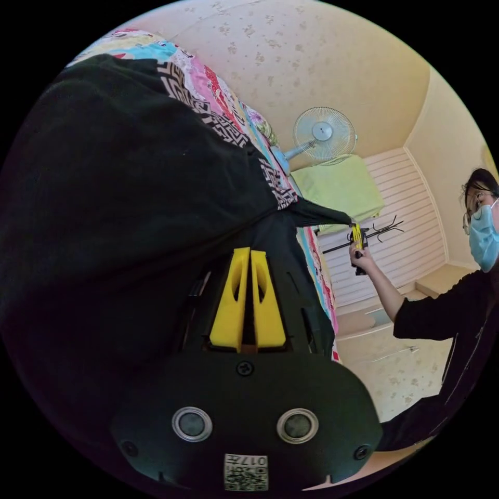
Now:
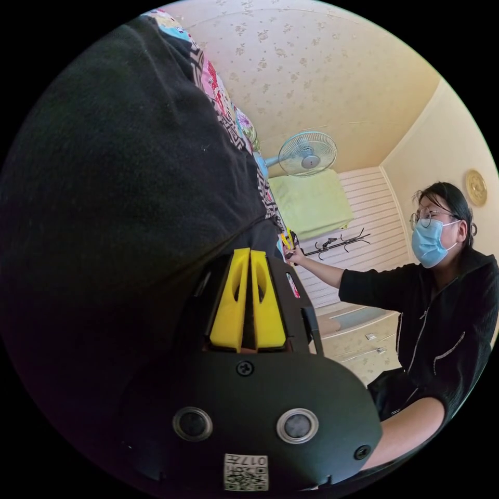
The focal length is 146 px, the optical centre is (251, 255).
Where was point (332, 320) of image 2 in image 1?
[368, 316]
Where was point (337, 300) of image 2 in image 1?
[372, 294]
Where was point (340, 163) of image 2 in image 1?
[363, 147]
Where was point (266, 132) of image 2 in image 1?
[281, 125]
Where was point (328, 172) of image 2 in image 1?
[353, 158]
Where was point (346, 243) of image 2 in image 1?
[380, 232]
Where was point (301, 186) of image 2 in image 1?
[327, 176]
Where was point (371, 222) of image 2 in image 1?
[403, 208]
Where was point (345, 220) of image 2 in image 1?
[376, 208]
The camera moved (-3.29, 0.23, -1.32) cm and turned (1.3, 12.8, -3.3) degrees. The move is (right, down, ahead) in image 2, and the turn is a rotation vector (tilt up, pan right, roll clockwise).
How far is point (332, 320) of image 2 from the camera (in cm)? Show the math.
Match in image 1: (368, 316)
Lens distortion: too large to triangulate
Estimated depth ≈ 214.6 cm
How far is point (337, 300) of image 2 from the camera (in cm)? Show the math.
Match in image 1: (372, 294)
Lens distortion: too large to triangulate
Estimated depth ≈ 235.8 cm
